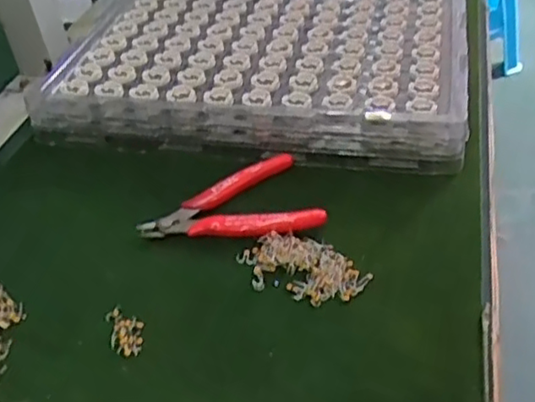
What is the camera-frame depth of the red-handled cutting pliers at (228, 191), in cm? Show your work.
Edges: (137, 230), (326, 212)
Physical span across the line of sight ≈ 13.3 cm
Span in the image = √((326 − 137)² + (230 − 212)²) = 190 px
Focal length ≈ 660 px
Depth = focal length × physical span ÷ span in the image = 660 × 13.3 ÷ 190 = 46.2 cm
